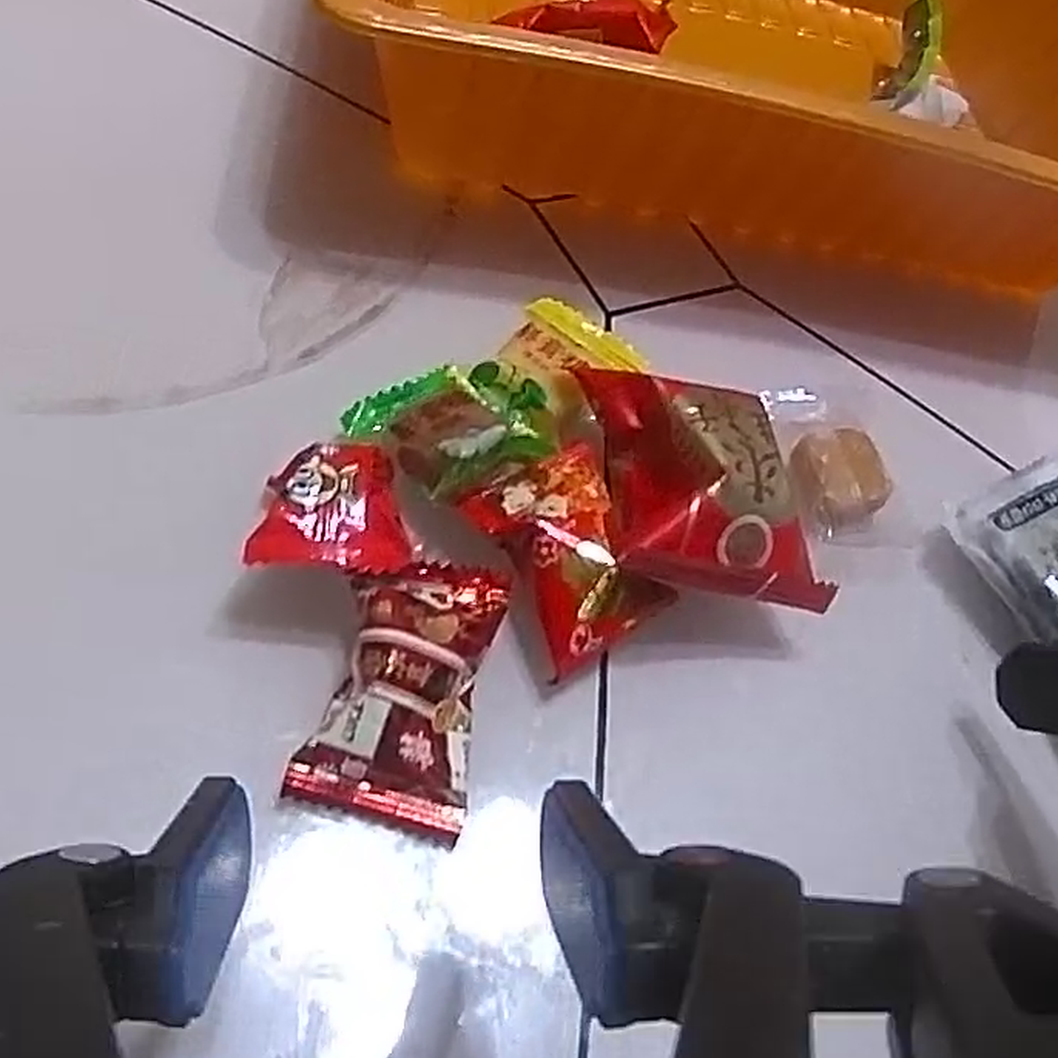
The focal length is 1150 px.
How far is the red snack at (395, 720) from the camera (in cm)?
23.0
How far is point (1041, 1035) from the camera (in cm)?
6.3
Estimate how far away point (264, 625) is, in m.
0.24
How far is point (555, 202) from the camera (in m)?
0.32
